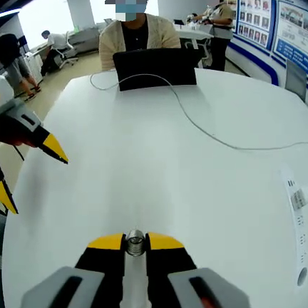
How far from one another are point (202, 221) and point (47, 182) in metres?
0.27

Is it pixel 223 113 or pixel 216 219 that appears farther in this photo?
pixel 223 113

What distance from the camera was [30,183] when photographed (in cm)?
21.6

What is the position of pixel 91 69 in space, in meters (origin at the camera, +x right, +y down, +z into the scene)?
(-1.150, -1.652, 2.364)

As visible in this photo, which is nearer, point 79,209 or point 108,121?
point 79,209

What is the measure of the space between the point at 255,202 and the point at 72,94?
0.54 metres

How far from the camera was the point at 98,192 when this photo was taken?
0.703 feet

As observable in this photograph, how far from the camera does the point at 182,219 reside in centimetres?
19.2

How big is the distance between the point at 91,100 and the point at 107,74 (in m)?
0.17

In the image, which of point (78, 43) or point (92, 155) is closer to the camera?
point (92, 155)

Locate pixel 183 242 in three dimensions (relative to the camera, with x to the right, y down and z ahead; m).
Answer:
(0.043, 0.117, 0.173)

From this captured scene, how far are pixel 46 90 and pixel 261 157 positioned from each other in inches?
119.99

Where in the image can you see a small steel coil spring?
[134, 242]

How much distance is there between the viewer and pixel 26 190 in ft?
0.68

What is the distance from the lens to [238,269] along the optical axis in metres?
0.14

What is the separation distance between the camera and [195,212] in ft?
0.65

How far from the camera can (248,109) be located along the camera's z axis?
0.35 meters

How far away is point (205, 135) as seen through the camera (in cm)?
28.3
